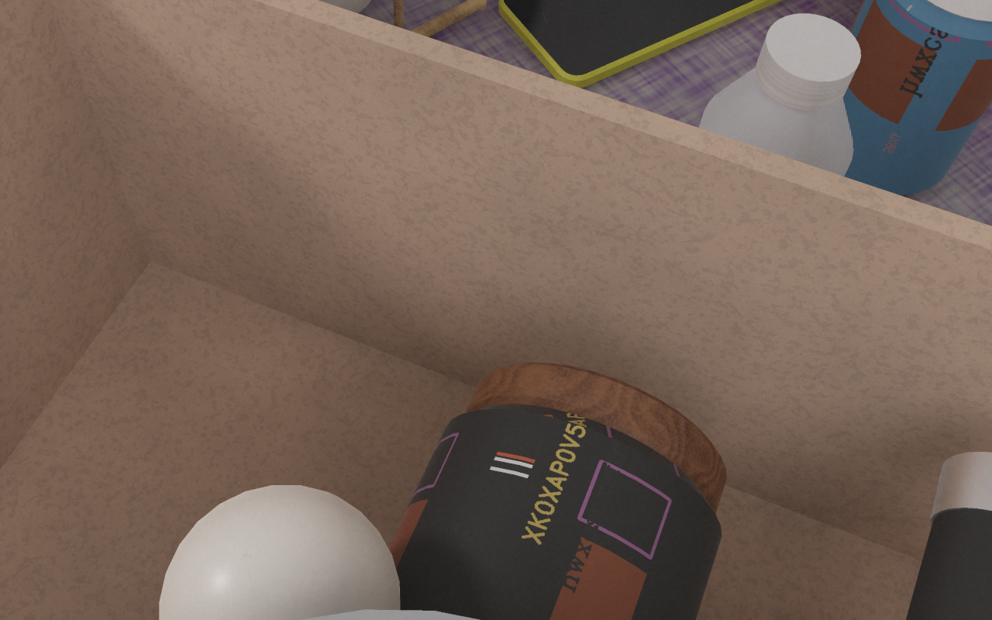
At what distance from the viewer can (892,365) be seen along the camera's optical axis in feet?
1.011

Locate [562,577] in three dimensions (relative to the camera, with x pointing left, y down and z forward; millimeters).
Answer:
(-17, 67, 270)

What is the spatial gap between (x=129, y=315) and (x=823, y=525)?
279 millimetres

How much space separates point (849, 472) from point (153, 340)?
264 millimetres

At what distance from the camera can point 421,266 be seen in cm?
36.4

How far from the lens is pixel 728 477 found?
1.306ft

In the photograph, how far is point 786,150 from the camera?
1.158 ft

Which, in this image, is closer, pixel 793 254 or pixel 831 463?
pixel 793 254

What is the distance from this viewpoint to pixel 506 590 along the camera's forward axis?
268 mm

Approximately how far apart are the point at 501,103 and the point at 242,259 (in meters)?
0.163

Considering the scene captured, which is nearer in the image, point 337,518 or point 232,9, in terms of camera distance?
point 337,518

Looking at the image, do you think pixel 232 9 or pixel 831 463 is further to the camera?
pixel 831 463

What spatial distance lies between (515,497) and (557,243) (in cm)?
8.2

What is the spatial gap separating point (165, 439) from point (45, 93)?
0.133m

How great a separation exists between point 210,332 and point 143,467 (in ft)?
0.198

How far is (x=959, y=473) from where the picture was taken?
0.945 feet

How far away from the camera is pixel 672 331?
337 millimetres

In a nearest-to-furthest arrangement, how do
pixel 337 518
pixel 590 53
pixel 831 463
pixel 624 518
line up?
pixel 337 518
pixel 624 518
pixel 831 463
pixel 590 53

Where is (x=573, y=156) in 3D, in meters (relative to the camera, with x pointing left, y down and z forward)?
(-0.021, -0.041, 0.290)

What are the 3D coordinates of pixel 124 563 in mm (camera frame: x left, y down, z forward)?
(129, 88, 376)

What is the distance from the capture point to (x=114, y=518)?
384 millimetres

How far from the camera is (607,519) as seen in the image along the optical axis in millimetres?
279

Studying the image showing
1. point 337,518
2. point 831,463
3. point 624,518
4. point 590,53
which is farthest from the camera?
point 590,53
